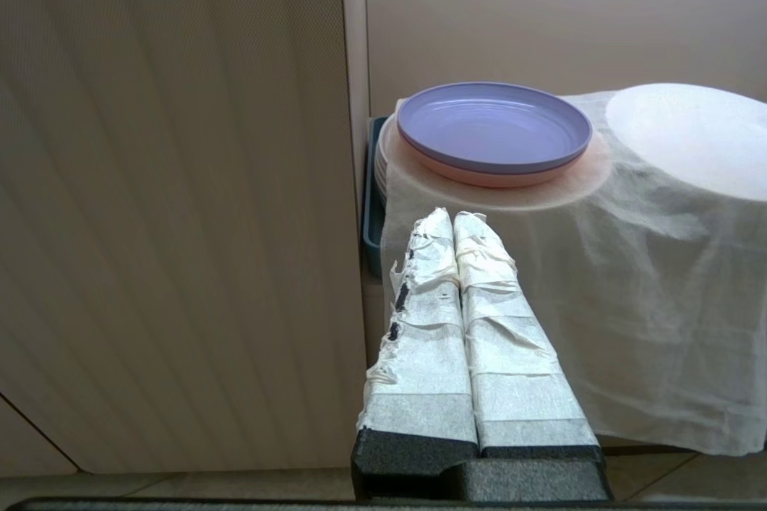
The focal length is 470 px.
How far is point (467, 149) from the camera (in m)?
0.48
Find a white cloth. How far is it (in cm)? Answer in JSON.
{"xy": [699, 284], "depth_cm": 45.7}
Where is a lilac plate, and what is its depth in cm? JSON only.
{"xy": [496, 129], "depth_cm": 52.4}
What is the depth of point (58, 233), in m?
0.38
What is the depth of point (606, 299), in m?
0.44
